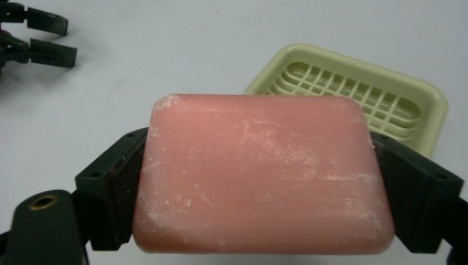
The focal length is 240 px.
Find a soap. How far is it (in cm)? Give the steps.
Pixel: (262, 183)
Opposite edges: (142, 173), (380, 175)
Span in the image = √((380 - 142)² + (175 - 173)²) = 238 px
True span ≈ 7.1 cm
Depth = focal length · true span / span in the image = 240 · 7.1 / 238 = 7.2 cm
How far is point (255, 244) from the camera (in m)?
0.063
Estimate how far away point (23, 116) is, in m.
0.240
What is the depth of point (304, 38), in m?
0.253
